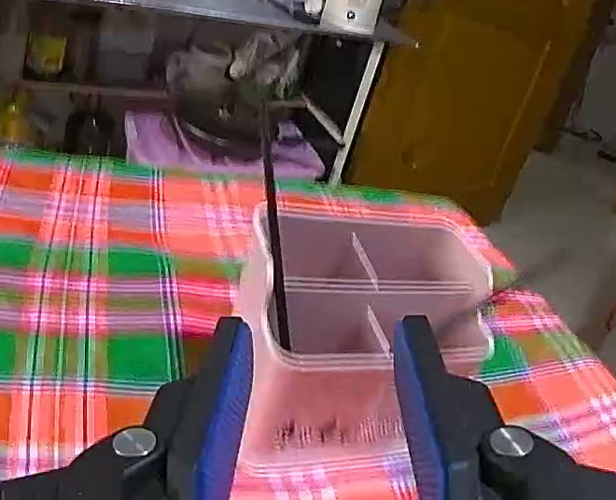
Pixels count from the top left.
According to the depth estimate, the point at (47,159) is 0.57 meters from the camera.
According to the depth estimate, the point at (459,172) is 2.04 meters from the camera.
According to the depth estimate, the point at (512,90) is 1.90 meters from the camera.
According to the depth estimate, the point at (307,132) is 1.75 meters from the camera.
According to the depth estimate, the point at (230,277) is 0.48 meters from the camera.
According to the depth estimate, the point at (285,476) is 0.35 meters from the camera.
